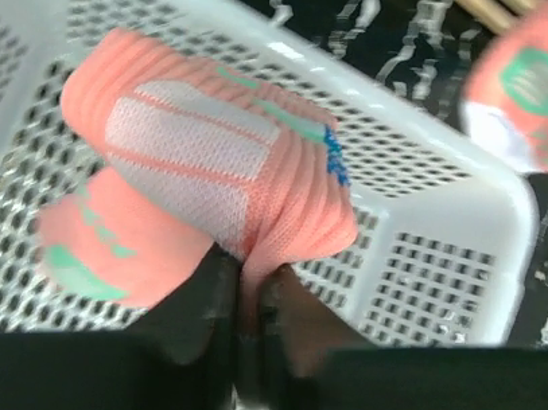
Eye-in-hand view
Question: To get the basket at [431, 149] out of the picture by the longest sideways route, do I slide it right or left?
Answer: left

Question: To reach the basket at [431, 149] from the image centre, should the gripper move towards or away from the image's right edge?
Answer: towards

